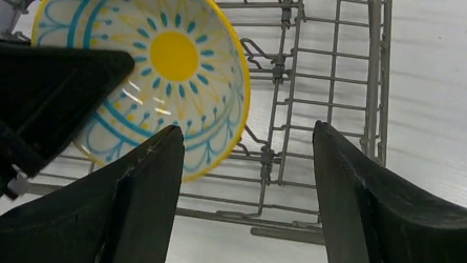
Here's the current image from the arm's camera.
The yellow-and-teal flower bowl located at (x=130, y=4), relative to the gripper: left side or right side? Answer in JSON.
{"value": "left"}

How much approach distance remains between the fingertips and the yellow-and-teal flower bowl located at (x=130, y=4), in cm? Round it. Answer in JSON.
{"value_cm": 9}

